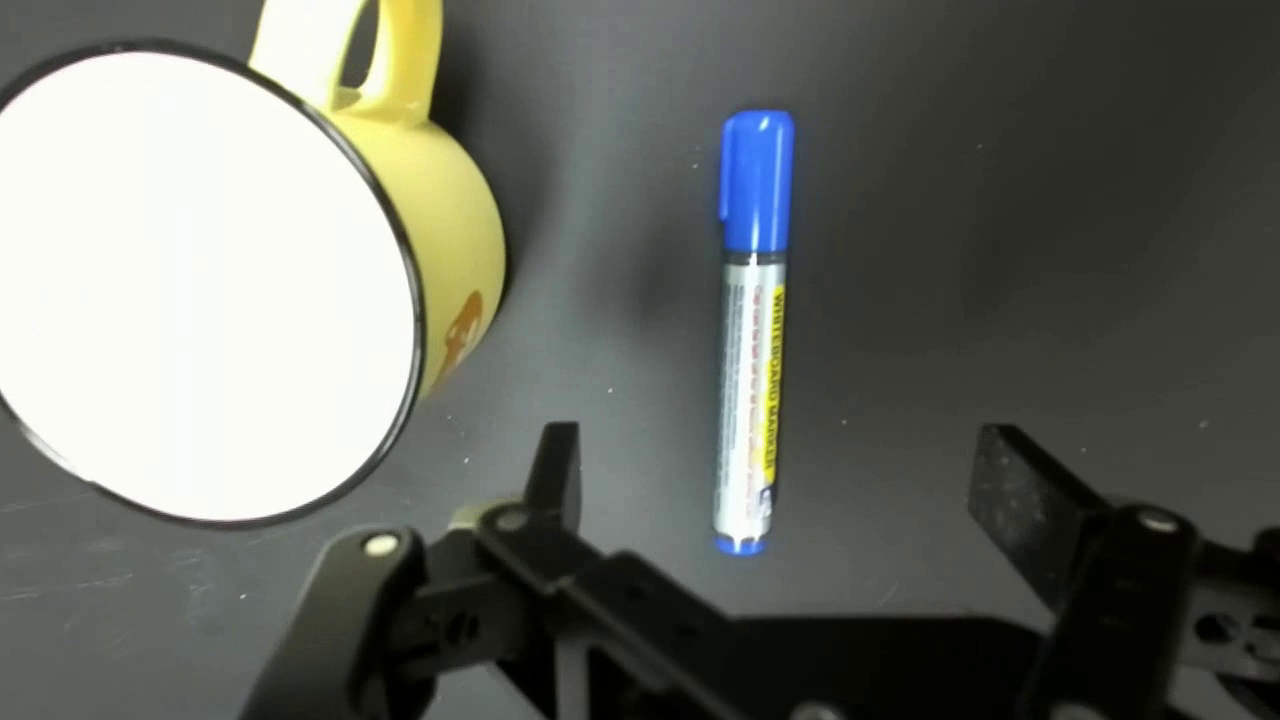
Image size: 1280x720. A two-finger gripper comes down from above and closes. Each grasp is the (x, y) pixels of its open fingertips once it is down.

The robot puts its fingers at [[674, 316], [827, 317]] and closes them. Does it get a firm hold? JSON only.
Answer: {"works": true}

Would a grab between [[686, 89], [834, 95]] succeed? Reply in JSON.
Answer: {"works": false, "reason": "slips"}

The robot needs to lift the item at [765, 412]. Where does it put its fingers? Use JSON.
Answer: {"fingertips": [[682, 338], [817, 341]]}

